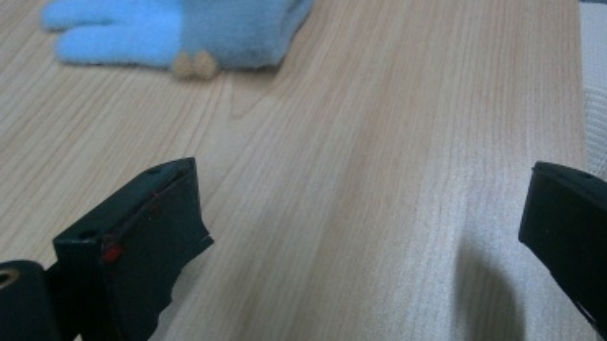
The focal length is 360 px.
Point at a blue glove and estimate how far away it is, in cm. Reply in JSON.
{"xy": [191, 20], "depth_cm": 15.0}
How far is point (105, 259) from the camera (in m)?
0.06
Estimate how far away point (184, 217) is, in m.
0.08
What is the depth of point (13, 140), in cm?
13.6
